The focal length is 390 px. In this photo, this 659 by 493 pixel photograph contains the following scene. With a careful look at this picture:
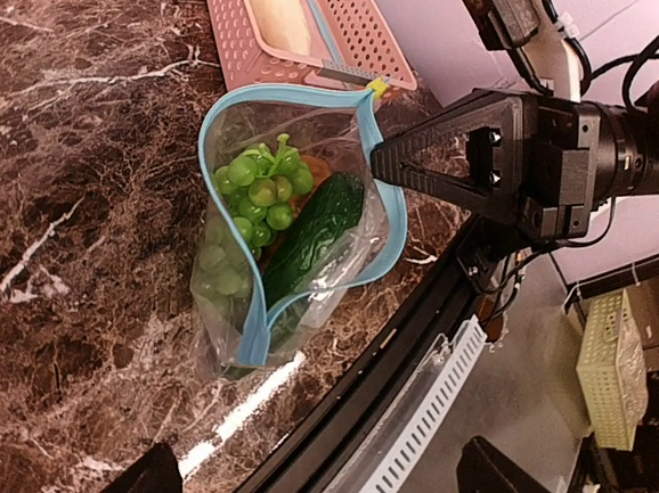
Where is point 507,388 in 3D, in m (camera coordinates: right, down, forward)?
(0.243, 0.190, 0.468)

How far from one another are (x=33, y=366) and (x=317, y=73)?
328 mm

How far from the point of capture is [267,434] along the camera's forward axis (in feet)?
0.90

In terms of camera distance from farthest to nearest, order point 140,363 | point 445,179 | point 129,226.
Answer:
1. point 129,226
2. point 140,363
3. point 445,179

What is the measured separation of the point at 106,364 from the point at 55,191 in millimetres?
132

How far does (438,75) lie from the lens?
673mm

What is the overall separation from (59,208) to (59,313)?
0.253 feet

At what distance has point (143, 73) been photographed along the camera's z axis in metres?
0.31

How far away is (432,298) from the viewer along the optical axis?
43.5 centimetres

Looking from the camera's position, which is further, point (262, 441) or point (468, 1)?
point (262, 441)

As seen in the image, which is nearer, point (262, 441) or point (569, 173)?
point (569, 173)

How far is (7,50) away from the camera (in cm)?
23.4

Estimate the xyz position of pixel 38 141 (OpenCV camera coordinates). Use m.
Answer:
(-0.225, -0.084, 0.237)

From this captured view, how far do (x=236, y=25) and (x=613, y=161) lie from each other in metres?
0.33

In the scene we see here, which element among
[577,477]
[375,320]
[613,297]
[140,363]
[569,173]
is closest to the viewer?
[569,173]

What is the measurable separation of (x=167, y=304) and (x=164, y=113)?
0.561 ft

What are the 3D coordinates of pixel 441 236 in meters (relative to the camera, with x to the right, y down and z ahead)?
(0.143, -0.013, 0.485)

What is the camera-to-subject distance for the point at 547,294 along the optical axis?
628 mm

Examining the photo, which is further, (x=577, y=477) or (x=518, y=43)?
(x=577, y=477)

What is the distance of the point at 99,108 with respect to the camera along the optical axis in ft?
0.91

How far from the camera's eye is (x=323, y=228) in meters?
0.23

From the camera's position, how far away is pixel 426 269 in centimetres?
44.5

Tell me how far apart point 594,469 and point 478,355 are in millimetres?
465
